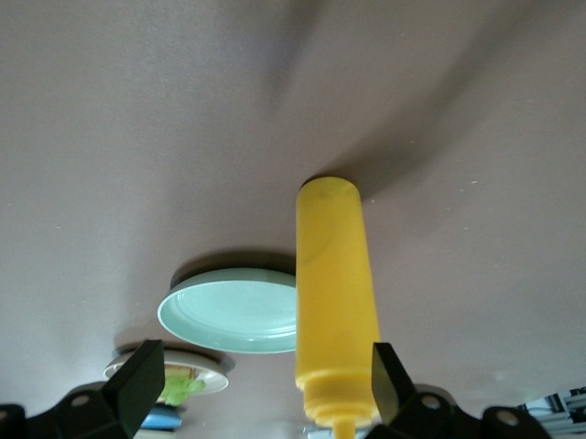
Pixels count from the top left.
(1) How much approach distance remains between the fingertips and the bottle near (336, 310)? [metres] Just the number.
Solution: 0.022
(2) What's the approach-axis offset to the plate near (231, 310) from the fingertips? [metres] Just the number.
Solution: 0.240
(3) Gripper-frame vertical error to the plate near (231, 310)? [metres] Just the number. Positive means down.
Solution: 0.072
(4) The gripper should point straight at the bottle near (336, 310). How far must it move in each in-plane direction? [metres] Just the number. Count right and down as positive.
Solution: [0.032, -0.010]
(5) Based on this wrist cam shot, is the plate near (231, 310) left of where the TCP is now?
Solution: yes
